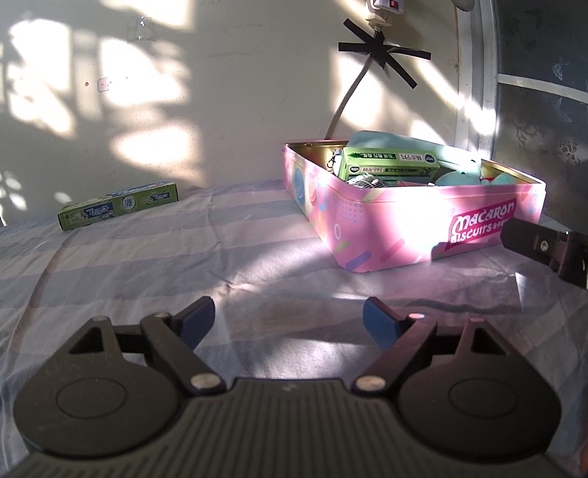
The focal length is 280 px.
point (189, 187) z distance from camera (centimetres)	48
point (116, 288) z distance from camera (centimetres)	21
point (195, 218) z distance from camera (centimetres)	35
point (148, 255) z distance from camera (centimetres)	26
point (183, 155) z distance from camera (centimetres)	45
point (95, 157) z distance from camera (centimetres)	39
camera-to-point (370, 217) distance (centimetres)	21
straight-line distance point (95, 157) to point (116, 288) (centimetres)	33
